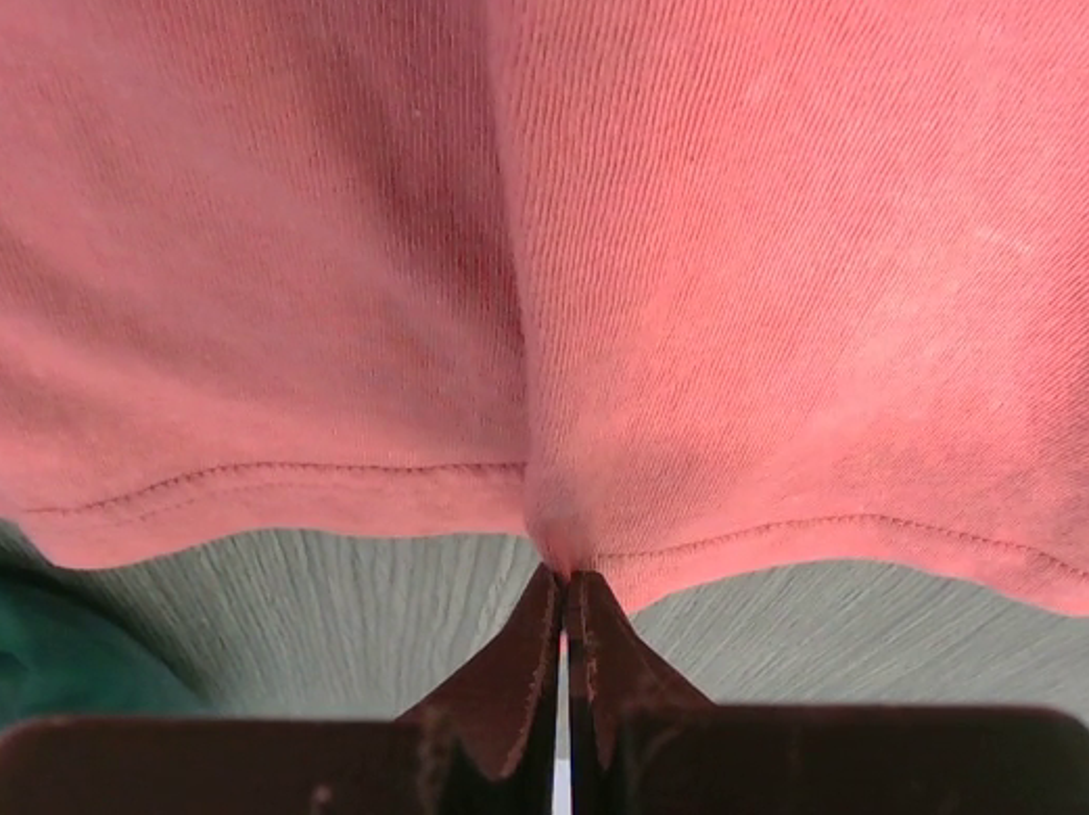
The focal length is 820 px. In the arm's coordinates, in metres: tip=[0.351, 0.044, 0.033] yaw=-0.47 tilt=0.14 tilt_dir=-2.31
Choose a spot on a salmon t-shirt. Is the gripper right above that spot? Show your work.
Salmon t-shirt: at (697, 274)
Going straight down, the gripper lands at: (572, 541)
Gap right in the image ≈ 0.016 m
Gap up in the image ≈ 0.059 m
Image right, in the arm's axes = (cos(yaw), sin(yaw)) = (cos(-0.47), sin(-0.47)) = (0.892, -0.453)
Image up, in the arm's axes = (-sin(yaw), cos(yaw)) = (0.453, 0.892)
Move = gap right × image right + gap up × image up = 0.016 × (0.892, -0.453) + 0.059 × (0.453, 0.892) = (0.041, 0.045) m
Target = tip + move = (0.351, 0.044) + (0.041, 0.045) = (0.392, 0.089) m
Length of the move = √(0.041² + 0.045²) = 0.061 m
Lined up (within 0.02 m)? 0.061 ≥ 0.02, so no
